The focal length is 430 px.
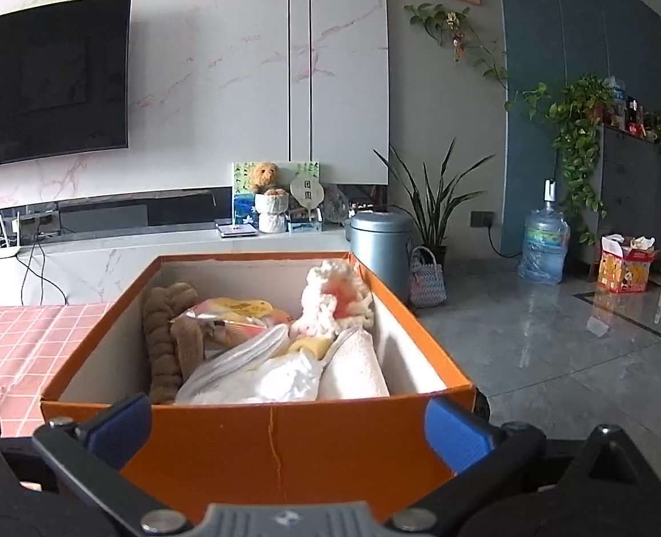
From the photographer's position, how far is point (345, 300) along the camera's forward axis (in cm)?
36.0

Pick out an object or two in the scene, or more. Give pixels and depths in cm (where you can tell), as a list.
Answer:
- brown plush (166, 333): 32.8 cm
- yellow packet (233, 311): 35.7 cm
- orange box (263, 454): 17.9 cm
- water jug (545, 248)
- rolled white towel (355, 369): 26.7 cm
- grey bin (379, 248): 154.3 cm

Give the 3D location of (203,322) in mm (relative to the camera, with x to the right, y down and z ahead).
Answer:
(-101, 42, 327)

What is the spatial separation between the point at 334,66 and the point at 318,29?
0.189 m

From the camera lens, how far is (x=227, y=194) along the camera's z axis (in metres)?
1.793

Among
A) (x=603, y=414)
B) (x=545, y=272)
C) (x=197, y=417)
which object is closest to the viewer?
(x=197, y=417)

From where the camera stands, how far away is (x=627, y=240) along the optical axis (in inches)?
80.33

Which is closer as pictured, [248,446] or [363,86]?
[248,446]

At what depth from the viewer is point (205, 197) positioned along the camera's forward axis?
5.804ft

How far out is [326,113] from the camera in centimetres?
180.6

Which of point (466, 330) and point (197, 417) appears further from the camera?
point (466, 330)

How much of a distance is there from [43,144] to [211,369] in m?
1.608

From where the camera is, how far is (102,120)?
1422 mm

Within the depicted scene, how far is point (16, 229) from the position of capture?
1.438 meters

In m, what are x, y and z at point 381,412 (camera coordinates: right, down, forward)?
(0.024, 0.064, 0.183)

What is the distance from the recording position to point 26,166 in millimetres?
1445

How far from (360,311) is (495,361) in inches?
43.37

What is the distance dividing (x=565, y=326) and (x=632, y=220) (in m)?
1.212
